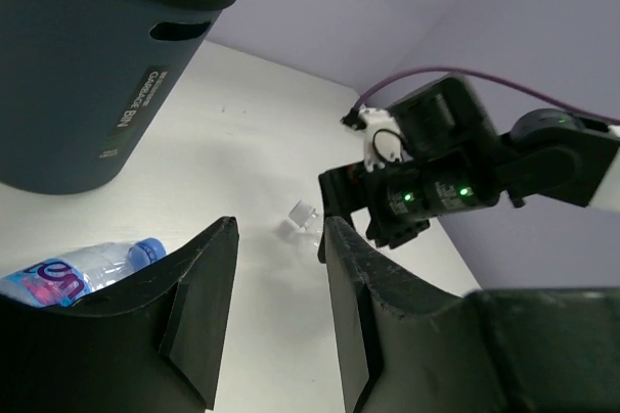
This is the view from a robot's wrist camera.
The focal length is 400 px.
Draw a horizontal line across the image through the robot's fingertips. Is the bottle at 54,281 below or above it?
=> Below
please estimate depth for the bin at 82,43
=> 26.0cm
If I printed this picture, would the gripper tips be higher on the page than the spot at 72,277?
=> Yes
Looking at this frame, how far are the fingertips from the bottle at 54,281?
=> 20.2cm
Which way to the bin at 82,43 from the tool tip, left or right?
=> Left
